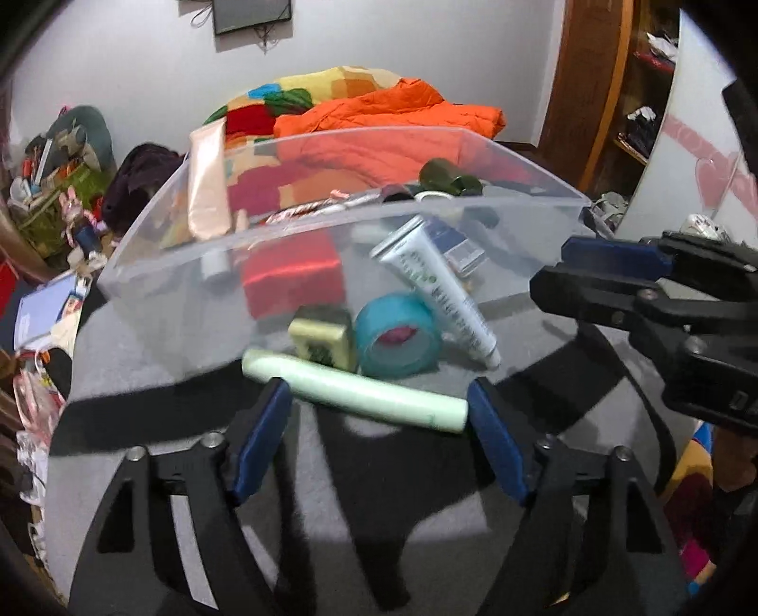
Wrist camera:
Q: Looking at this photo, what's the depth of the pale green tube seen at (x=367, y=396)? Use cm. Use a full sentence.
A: Along the camera's viewing axis, the pale green tube seen at (x=367, y=396) is 11.9 cm out.
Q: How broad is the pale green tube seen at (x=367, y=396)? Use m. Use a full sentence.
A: The real width of the pale green tube seen at (x=367, y=396) is roughly 0.016 m.
